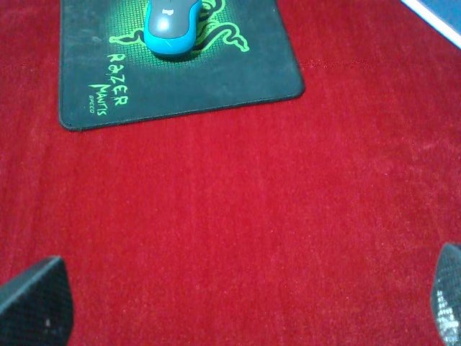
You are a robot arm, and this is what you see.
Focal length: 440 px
wrist cam up-down from the tool axis to the mouse seen at (171,19) ... Up by 4.6 centimeters
hand lateral shift for the mouse seen at (171,19) ... Left by 6.7 centimeters
the mouse seen at (171,19) forward distance from tips along the gripper's axis ... 37.5 centimeters
